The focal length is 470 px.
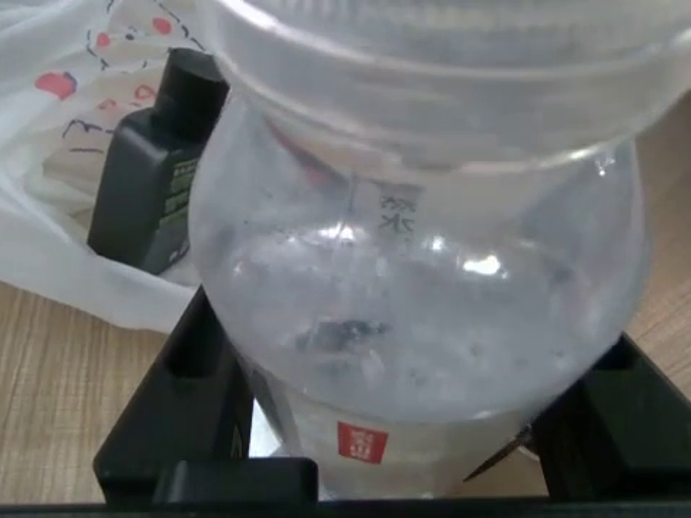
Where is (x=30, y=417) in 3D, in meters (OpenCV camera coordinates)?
(-0.144, 0.073, 0.209)

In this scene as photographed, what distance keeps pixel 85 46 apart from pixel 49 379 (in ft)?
0.65

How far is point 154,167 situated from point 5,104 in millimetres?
99

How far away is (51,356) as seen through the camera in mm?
234

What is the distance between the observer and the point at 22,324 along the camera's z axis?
0.24 m

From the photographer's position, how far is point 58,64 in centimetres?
26.9

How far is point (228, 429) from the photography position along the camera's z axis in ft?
0.28

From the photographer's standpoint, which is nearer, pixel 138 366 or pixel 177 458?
pixel 177 458

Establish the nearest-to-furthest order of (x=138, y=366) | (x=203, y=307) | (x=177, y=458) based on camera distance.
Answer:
(x=177, y=458) < (x=203, y=307) < (x=138, y=366)

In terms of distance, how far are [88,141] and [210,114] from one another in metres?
0.13

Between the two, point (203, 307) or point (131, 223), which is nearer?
point (203, 307)

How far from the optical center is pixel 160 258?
289 mm

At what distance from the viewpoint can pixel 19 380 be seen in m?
0.22

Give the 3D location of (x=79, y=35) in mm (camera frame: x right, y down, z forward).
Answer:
(-156, -132, 269)

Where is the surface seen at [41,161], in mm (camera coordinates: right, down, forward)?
(-191, -61, 287)

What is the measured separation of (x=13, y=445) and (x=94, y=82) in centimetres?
22.7

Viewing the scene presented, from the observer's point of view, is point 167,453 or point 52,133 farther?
point 52,133

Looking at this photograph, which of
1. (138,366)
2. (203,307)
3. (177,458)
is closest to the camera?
(177,458)

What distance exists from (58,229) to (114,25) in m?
0.17

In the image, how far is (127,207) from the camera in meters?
0.26

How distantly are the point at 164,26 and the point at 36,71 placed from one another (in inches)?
3.26

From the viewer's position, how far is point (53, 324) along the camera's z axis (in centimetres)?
24.5

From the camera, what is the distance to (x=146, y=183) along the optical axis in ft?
0.80
